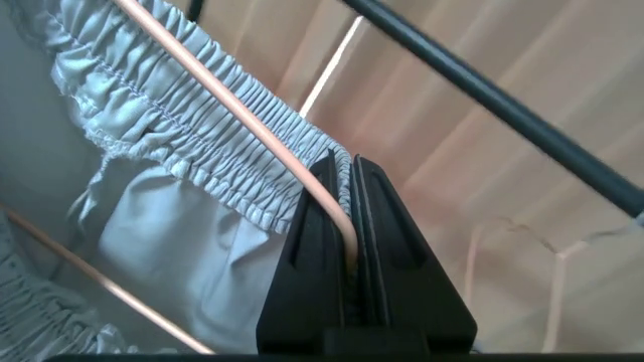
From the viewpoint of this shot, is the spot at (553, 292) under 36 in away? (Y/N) Y
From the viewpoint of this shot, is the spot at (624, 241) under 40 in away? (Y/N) Y
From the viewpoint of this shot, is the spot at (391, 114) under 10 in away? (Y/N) N
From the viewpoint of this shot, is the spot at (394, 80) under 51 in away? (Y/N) Y
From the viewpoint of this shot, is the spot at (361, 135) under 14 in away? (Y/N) N
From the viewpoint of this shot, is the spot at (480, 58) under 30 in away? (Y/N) Y
